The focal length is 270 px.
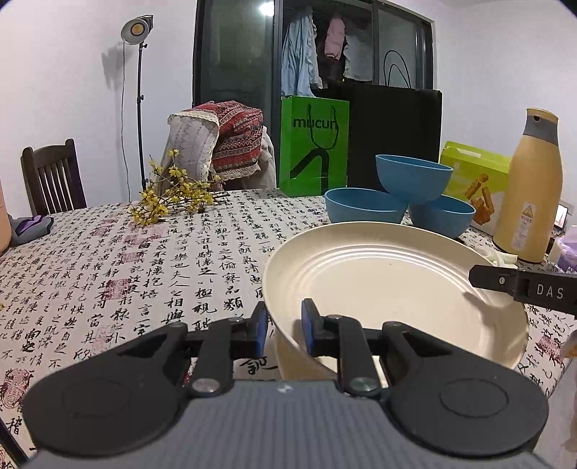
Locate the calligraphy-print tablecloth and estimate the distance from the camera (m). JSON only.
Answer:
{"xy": [144, 274], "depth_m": 0.354}

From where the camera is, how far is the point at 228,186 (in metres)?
1.34

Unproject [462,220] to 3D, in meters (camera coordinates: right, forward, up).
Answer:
(0.331, 0.431, 0.037)

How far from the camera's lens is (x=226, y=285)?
342 millimetres

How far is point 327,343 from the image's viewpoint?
0.10 m

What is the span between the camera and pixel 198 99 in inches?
71.73

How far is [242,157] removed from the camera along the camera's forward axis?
119.8 cm

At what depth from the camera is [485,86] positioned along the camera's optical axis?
1.91m

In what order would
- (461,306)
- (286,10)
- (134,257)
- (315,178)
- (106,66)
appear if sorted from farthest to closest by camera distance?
(286,10)
(106,66)
(315,178)
(134,257)
(461,306)

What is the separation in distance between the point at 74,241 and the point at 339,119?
0.73 m

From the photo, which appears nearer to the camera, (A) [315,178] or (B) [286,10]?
(A) [315,178]

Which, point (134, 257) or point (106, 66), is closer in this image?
point (134, 257)

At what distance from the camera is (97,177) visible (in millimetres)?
1353

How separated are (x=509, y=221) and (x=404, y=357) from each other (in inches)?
22.54

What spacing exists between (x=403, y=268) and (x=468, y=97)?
313.7 centimetres

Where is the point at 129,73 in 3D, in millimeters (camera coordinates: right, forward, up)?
(-1075, 1355, 1149)

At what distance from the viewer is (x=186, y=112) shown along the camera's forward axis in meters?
1.16

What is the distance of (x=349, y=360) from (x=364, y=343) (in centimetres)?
1.2
